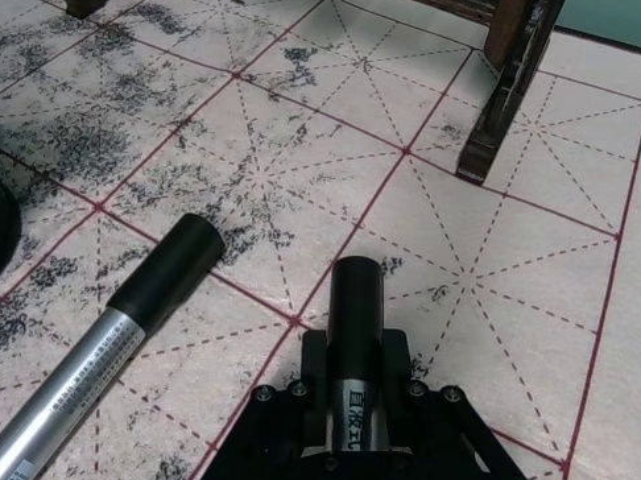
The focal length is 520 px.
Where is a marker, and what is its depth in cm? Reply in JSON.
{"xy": [187, 253], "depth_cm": 19.2}
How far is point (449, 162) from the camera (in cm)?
24.6
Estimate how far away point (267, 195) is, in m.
0.230
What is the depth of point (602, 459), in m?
0.164
